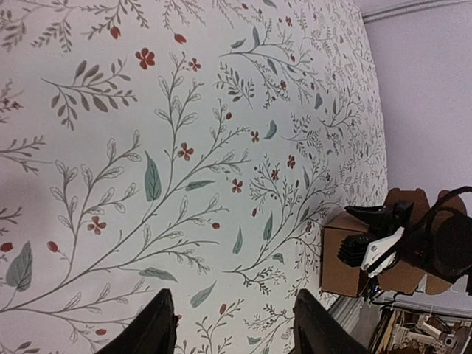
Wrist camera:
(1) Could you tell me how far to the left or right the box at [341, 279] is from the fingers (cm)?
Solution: Right by 16.2 centimeters.
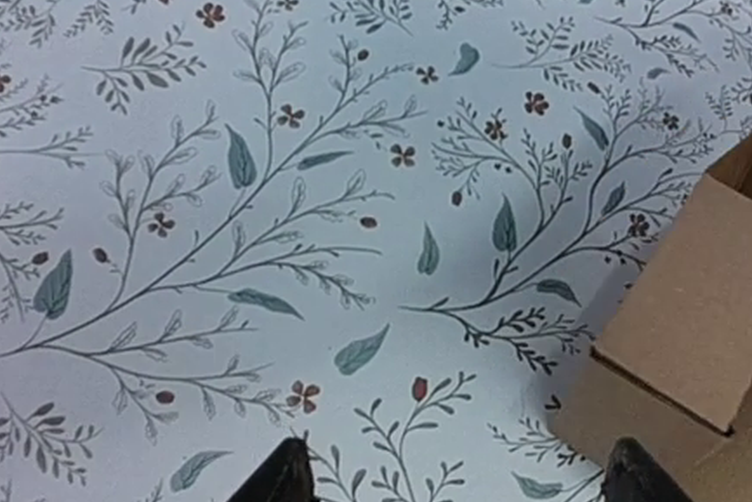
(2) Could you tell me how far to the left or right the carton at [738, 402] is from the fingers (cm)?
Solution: Right by 10.0 centimeters.
